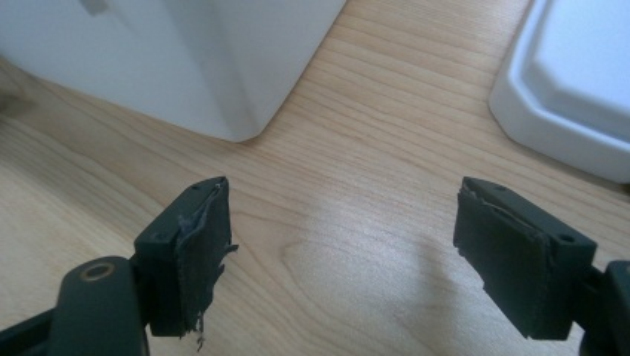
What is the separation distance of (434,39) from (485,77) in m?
0.035

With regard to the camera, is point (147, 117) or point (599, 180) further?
point (147, 117)

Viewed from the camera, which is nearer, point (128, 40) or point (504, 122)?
point (128, 40)

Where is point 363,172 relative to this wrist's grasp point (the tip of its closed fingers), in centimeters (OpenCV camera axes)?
(1.2, -0.9, 2.6)

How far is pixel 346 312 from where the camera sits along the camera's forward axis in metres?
0.113

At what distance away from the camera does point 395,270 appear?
0.389 feet

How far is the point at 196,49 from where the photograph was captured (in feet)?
0.317

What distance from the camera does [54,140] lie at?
0.532 ft

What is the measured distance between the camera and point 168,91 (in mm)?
123

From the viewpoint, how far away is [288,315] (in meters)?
0.114

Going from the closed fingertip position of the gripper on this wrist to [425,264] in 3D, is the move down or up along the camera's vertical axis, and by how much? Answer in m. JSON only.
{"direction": "down", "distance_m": 0.026}

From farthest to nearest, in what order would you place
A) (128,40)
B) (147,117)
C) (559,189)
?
(147,117)
(559,189)
(128,40)

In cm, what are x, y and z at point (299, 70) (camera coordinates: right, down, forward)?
(-0.7, -5.2, 15.6)

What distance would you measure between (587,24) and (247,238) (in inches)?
6.29

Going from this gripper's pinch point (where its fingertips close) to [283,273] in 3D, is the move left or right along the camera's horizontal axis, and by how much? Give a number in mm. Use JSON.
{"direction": "left", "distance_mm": 21}

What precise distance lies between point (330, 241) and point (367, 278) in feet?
0.064

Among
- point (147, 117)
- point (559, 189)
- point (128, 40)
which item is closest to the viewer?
point (128, 40)

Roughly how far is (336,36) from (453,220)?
11.7 centimetres

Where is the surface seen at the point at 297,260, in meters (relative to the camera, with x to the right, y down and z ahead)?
(-0.006, 0.032, 0.123)

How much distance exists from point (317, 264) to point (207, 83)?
0.076 metres

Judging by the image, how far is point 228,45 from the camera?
3.94 inches

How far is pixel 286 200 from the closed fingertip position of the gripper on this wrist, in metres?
0.031

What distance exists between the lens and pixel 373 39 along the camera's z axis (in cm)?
17.5

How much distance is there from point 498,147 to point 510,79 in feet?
0.093

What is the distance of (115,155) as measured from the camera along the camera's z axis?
0.506ft

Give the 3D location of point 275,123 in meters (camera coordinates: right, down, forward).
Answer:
(-0.018, -0.026, 0.154)

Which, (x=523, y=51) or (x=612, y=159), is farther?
(x=523, y=51)
